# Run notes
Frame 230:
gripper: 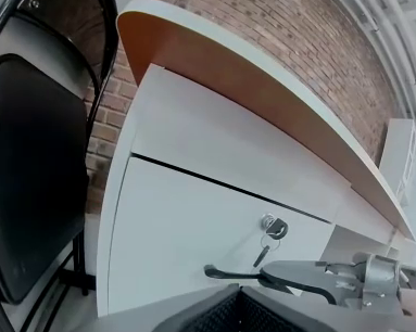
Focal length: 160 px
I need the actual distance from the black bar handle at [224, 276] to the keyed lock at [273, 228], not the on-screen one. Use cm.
8.4cm.
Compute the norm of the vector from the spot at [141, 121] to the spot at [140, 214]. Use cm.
8.3cm.
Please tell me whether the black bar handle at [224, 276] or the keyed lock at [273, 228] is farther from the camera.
The keyed lock.
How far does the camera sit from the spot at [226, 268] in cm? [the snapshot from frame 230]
17.0cm.
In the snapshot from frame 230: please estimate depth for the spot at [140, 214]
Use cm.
14.8cm.
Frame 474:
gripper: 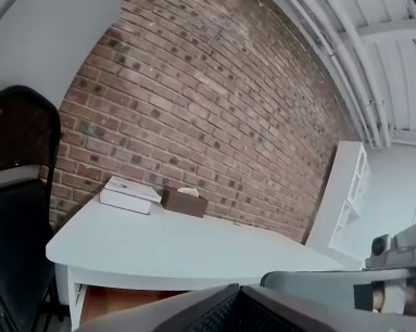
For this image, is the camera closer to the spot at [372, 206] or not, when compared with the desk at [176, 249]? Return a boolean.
False
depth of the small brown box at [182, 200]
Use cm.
77.1cm.
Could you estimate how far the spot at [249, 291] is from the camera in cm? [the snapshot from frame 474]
7.9cm.
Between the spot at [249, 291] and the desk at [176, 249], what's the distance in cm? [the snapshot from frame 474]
32.4cm.
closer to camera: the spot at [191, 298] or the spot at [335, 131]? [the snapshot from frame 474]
The spot at [191, 298].
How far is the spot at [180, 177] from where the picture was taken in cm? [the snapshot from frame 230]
15.5cm.
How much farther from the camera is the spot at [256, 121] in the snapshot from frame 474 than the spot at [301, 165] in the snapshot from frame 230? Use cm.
93.1cm.
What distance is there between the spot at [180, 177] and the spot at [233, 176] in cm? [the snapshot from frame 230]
5.3cm.
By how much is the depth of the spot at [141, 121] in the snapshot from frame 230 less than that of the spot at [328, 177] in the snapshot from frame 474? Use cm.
151.8cm.
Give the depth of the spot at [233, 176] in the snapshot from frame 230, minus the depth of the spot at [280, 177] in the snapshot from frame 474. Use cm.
-109.0cm.
